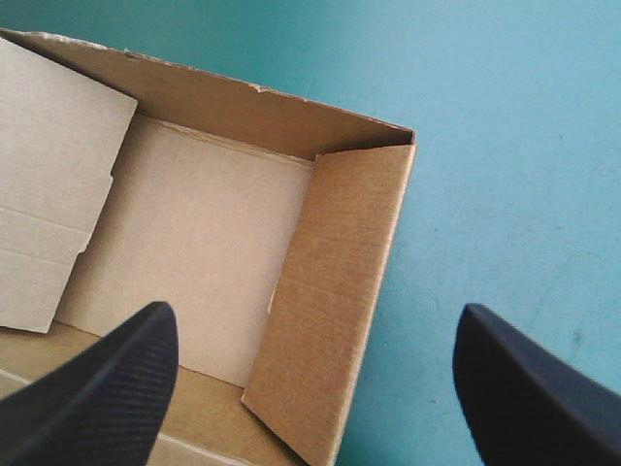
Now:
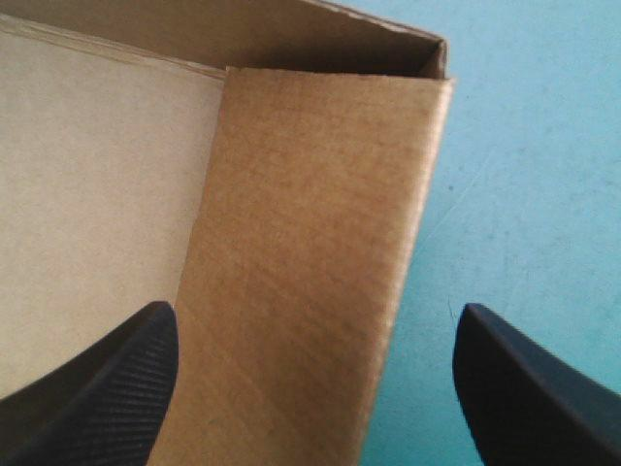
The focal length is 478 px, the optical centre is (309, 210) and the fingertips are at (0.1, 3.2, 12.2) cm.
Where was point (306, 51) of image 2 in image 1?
[356, 142]
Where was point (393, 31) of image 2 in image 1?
[393, 129]
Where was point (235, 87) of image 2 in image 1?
[318, 168]
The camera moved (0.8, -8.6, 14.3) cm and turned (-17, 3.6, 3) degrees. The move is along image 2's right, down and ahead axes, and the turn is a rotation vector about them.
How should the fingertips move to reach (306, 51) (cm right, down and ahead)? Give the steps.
In image 1: (356, 142)
Lens distortion: small
Without the rotation = (356, 142) rotated by (17, -3.6, -3) degrees = (321, -15)
Shift in y = -15 - 51 = -66 px
Pixels from centre = -15 - 210 = -225 px
Depth = (focal length × move down - pixels from centre × move ahead) / shift = (478 × (-8.6) - (-225) × 14.3) / (-66) = (-4110.8 - (-3217.5)) / (-66) = -893.3 / (-66) = 13.5 cm
Right of the camera = (x - centre x) × depth / focal length = (306 - 309) × 13.5 / 478 = -0.1 cm
Down from the camera = (y - centre y) × depth / focal length = (51 - 210) × 13.5 / 478 = -4.5 cm
Offset = (right, down, depth) - fingertips = (-0.1, -4.5, 13.5) - (0.1, 3.2, 12.2) = (-0.2, -7.7, 1.3) cm
Between the fingers? no
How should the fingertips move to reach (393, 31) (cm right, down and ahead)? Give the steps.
In image 1: (393, 129)
Lens distortion: small
Without the rotation = (393, 129) rotated by (17, -3.6, -3) degrees = (360, -32)
Shift in y = -32 - 31 = -63 px
Pixels from centre = -32 - 210 = -242 px
Depth = (focal length × move down - pixels from centre × move ahead) / shift = (478 × (-8.6) - (-242) × 14.3) / (-63) = (-4110.8 - (-3460.6)) / (-63) = -650.2 / (-63) = 10.3 cm
Right of the camera = (x - centre x) × depth / focal length = (393 - 309) × 10.3 / 478 = 1.8 cm
Down from the camera = (y - centre y) × depth / focal length = (31 - 210) × 10.3 / 478 = -3.9 cm
Offset = (right, down, depth) - fingertips = (1.8, -3.9, 10.3) - (0.1, 3.2, 12.2) = (1.7, -7.1, -1.9) cm
Between the fingers? no
